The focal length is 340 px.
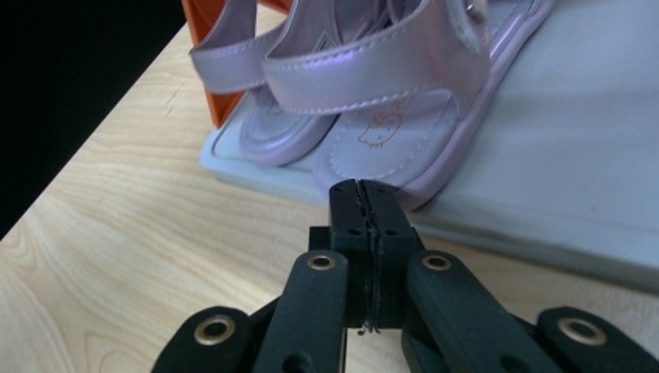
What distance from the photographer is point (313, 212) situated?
0.499ft

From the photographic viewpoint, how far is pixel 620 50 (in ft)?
0.36

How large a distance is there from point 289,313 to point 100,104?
0.67m

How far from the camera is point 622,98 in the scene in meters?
0.10

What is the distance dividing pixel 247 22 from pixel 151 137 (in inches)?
7.27

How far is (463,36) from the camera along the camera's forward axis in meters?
0.10

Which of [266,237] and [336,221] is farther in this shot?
[266,237]

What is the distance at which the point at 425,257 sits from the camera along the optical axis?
7.2 cm

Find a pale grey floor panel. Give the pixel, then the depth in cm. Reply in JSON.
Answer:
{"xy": [560, 170], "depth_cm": 10.0}

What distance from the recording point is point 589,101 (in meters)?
0.11

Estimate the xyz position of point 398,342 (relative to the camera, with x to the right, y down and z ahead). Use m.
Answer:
(0.021, 0.048, 0.102)

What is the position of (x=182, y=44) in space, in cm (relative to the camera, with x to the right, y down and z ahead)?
(-18.5, -17.9, 42.4)

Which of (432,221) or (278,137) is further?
(278,137)

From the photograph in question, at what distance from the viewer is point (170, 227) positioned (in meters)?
0.21

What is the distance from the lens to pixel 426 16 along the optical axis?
0.298 feet

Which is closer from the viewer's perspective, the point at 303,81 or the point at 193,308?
the point at 303,81

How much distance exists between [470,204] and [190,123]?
9.45 inches
